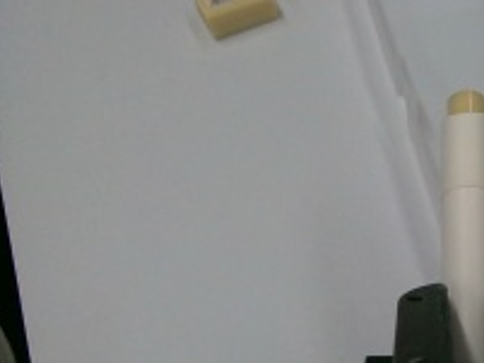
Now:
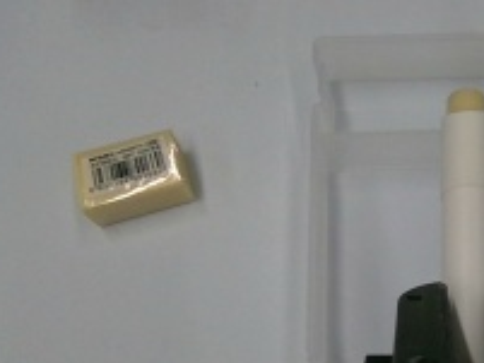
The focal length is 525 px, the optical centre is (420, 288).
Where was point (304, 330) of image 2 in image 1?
[377, 74]
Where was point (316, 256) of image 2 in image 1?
[373, 35]
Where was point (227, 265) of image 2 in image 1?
[312, 48]
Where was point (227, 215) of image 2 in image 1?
[303, 22]
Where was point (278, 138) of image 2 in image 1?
out of view
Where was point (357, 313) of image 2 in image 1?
[411, 61]
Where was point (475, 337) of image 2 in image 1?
moved
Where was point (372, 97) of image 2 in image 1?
out of view
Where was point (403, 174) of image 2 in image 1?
out of view
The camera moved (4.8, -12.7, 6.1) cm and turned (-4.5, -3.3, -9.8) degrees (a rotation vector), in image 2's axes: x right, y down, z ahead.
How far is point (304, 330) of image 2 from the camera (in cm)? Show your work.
In image 1: (377, 74)
Lens distortion: small
Without the rotation = (377, 74) rotated by (4.5, 3.3, 9.8) degrees = (448, 23)
Shift in y = 23 - 330 = -307 px
Pixels from centre = 23 - 288 = -265 px
Depth = (focal length · move down - pixels from centre · move ahead) / shift = (525 · (-12.7) - (-265) · 6.1) / (-307) = (-6667.5 - (-1616.5)) / (-307) = -5051 / (-307) = 16.5 cm
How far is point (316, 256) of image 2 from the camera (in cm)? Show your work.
In image 1: (373, 35)
Lens distortion: small
Without the rotation = (373, 35) rotated by (4.5, 3.3, 9.8) degrees = (451, -19)
Shift in y = -19 - 256 = -275 px
Pixels from centre = -19 - 288 = -307 px
Depth = (focal length · move down - pixels from centre · move ahead) / shift = (525 · (-12.7) - (-307) · 6.1) / (-275) = (-6667.5 - (-1872.7)) / (-275) = -4794.8 / (-275) = 17.4 cm
